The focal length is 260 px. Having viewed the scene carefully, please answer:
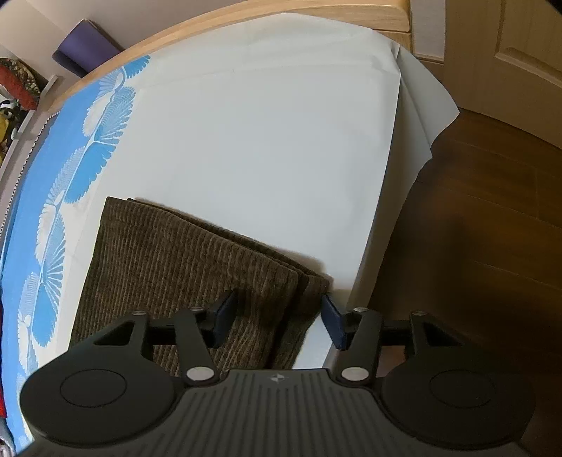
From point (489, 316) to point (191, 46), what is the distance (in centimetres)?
84.1

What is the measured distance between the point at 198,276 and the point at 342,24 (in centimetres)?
30.3

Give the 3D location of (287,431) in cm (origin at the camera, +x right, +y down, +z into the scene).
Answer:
(0.2, 3.8, 4.1)

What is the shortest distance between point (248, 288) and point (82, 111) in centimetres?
74.1

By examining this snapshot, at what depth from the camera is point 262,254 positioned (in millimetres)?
186

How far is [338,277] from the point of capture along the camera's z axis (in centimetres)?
17.0

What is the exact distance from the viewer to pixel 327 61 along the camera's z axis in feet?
0.725

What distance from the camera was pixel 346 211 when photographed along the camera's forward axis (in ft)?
0.587

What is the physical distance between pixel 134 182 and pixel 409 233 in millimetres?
608

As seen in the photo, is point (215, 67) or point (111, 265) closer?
point (111, 265)

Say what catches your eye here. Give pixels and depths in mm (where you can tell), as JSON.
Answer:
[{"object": "pants", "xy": [183, 253], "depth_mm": 197}, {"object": "door", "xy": [509, 52]}, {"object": "dark wooden floor", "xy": [474, 210], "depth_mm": 552}, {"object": "sheet", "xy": [263, 140], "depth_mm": 222}]

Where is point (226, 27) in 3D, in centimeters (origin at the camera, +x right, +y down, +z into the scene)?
(-7.5, -30.0, 28.4)

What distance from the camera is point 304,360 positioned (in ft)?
0.529

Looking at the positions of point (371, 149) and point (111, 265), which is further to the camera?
point (111, 265)

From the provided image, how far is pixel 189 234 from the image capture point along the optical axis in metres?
0.197

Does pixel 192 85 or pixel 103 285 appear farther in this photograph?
pixel 192 85

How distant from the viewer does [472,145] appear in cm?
58.5

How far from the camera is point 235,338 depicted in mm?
166
